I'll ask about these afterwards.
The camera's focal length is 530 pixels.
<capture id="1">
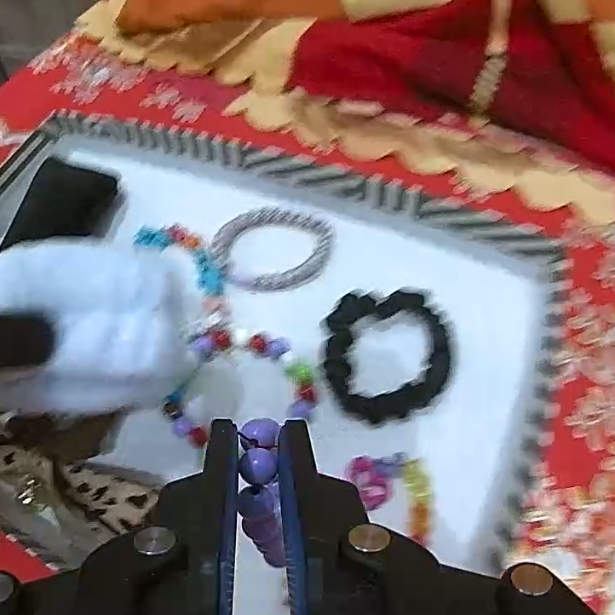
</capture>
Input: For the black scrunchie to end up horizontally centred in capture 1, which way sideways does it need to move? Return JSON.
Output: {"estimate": "left"}
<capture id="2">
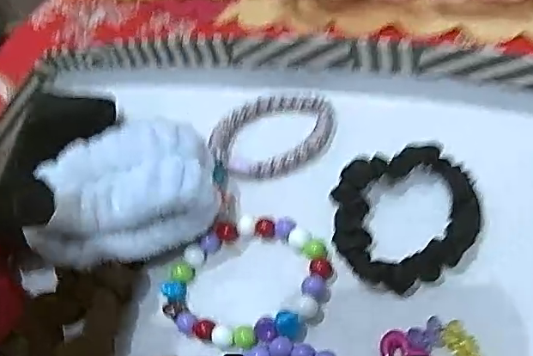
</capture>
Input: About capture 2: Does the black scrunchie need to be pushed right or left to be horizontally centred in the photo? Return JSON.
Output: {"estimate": "left"}
